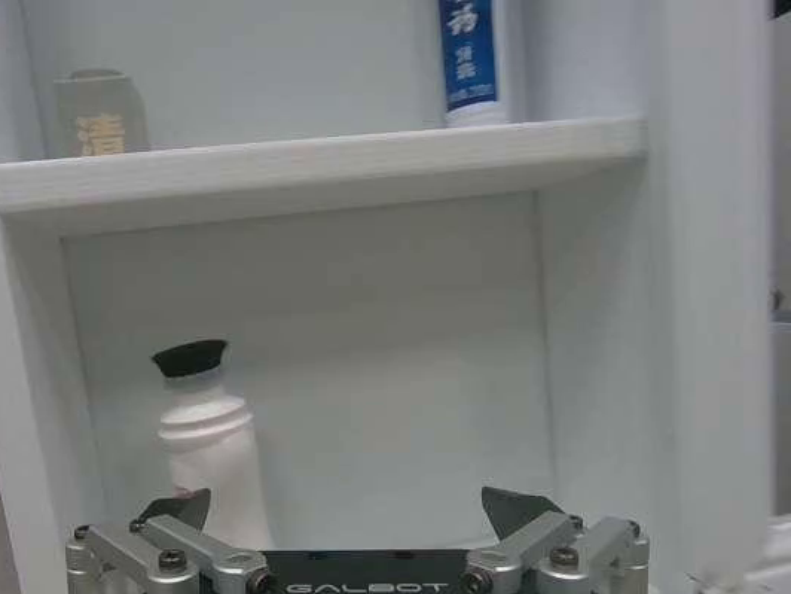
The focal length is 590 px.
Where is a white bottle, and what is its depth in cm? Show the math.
Pixel: (207, 432)
Edge pixels: (168, 455), (255, 441)
Span in the image = √((255 - 168)² + (455 - 441)²) = 88 px
Physical span ≈ 3.7 cm
Distance from the camera = focal length · physical span / span in the image = 590 · 3.7 / 88 = 24.8 cm
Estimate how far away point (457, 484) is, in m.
0.357
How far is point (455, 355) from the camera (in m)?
0.347
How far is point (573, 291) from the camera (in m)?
0.314
